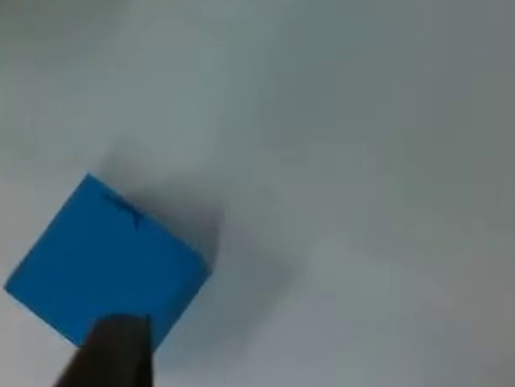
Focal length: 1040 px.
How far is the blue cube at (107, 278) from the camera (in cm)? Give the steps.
Physical span ≈ 4.8 cm
Opposite edges: (65, 335), (153, 219)
Apparent span = √((153 − 65)² + (335 − 219)²) = 146 px
Depth = focal length × physical span / apparent span = 1040 × 4.8 / 146 = 34.2 cm
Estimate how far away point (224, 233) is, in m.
0.396
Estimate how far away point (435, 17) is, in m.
0.410
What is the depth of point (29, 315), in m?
0.396
